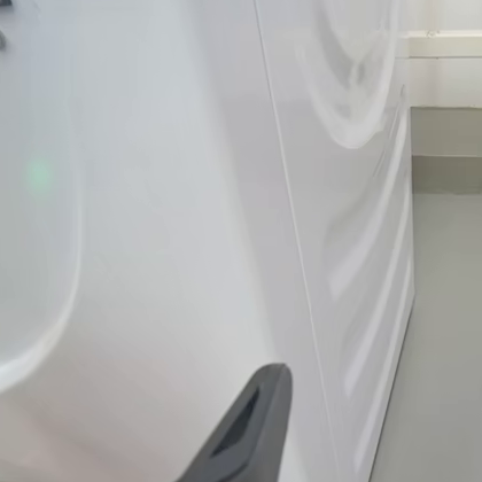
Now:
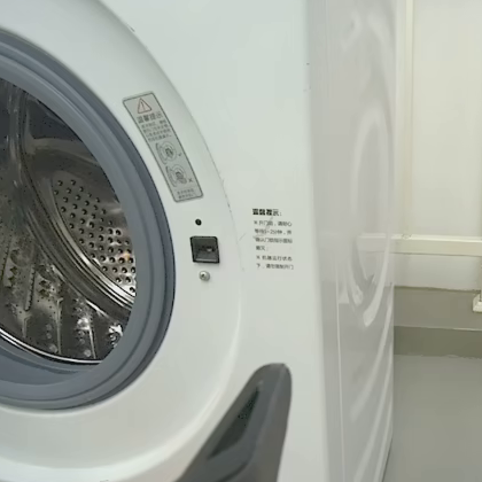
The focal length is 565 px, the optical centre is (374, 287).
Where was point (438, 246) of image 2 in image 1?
[473, 46]
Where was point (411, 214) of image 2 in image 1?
[436, 4]
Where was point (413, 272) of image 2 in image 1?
[443, 86]
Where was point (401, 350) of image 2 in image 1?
[421, 186]
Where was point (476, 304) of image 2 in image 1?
out of view
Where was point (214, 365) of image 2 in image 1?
[67, 219]
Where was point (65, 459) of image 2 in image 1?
out of view
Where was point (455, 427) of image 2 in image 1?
out of view
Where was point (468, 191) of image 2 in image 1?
out of view
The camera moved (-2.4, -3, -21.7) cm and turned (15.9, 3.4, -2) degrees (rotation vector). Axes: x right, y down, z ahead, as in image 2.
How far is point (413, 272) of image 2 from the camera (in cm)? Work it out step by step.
Match in image 1: (443, 86)
Lens distortion: small
Without the rotation = (443, 86) rotated by (-15.9, -3.4, 2) degrees = (410, 253)
Parallax in y = 253 - 272 = -19 px
Pixels from centre = 253 - 287 = -34 px
Depth = (focal length × move down - pixels from centre × move ahead) / parallax = (565 × (-3) - (-34) × (-21.7)) / (-19) = (-1695 - 737.8) / (-19) = -2432.8 / (-19) = 128.0 cm
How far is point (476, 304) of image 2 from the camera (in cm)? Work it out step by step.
Match in image 1: out of view, so can't triangulate
Estimated depth ≈ 121.6 cm
